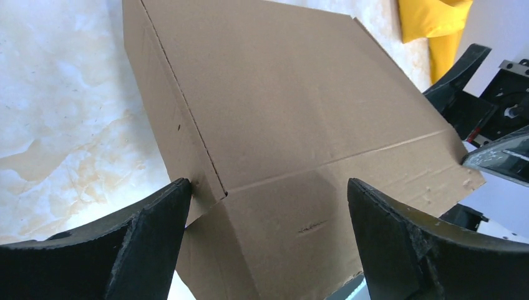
Give me the side offset to the cardboard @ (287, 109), measured from the fingertips. (in cm) Use a full sentence. Answer: The left/right displacement of the cardboard relative to the tool tip is 1.1 cm to the right.
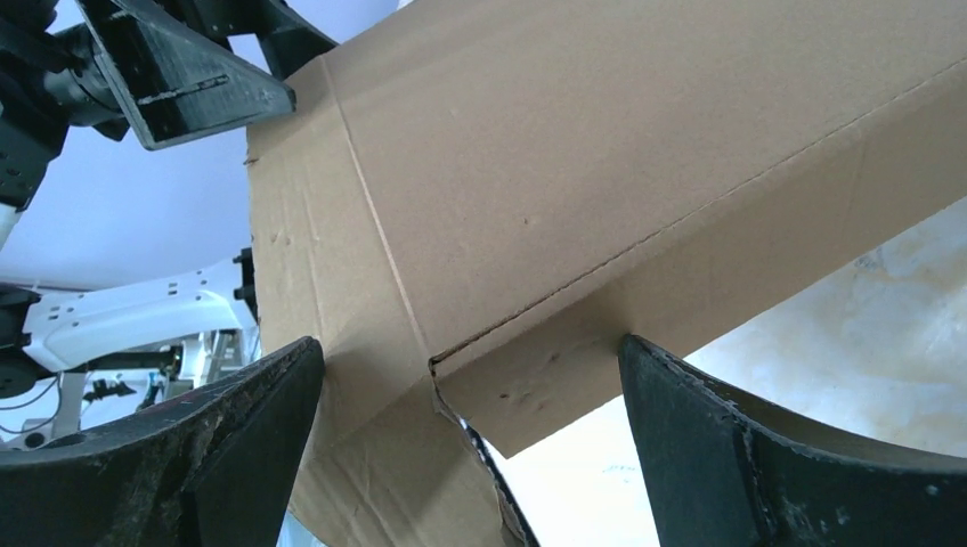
Give me the side offset to the cardboard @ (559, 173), measured from the fingertips. (in cm) Use a full sentence. Answer: The left/right displacement of the cardboard relative to the tool tip is 2.7 cm to the right.
